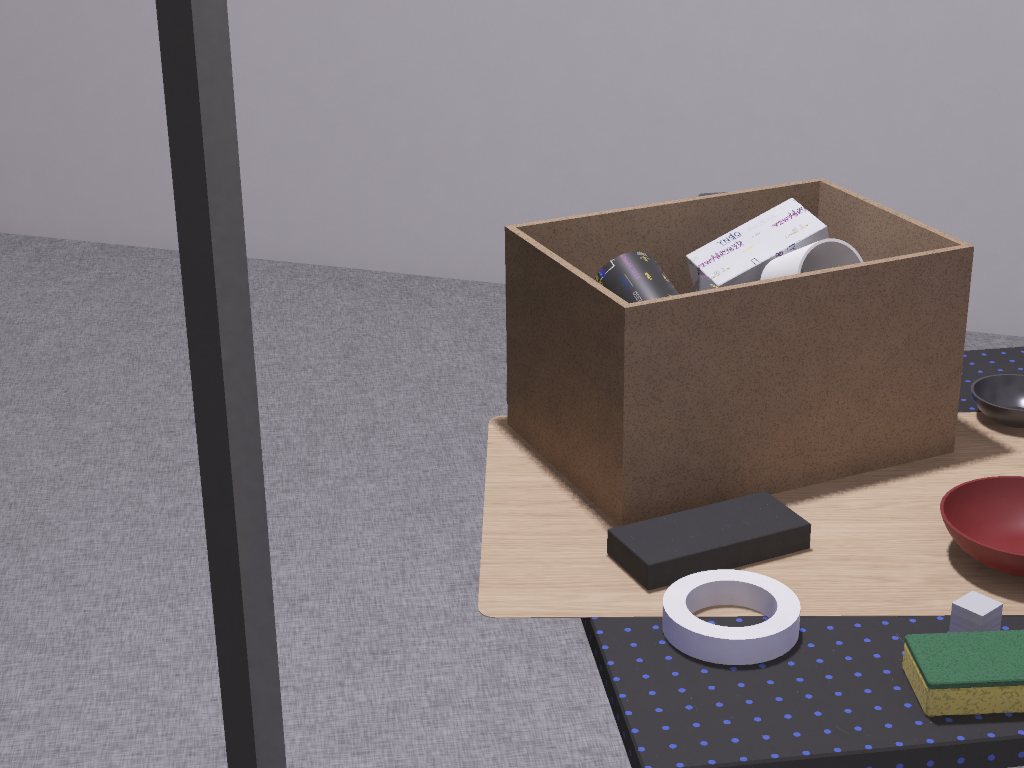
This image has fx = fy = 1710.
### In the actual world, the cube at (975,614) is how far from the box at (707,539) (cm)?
24 centimetres

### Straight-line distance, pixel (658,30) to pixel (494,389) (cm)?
106 centimetres

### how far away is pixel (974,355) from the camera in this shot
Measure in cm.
198 centimetres

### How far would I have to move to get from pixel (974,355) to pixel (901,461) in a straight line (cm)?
32 centimetres

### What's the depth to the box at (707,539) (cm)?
152 centimetres

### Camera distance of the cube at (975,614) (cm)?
139 centimetres

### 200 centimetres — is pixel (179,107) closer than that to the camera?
yep

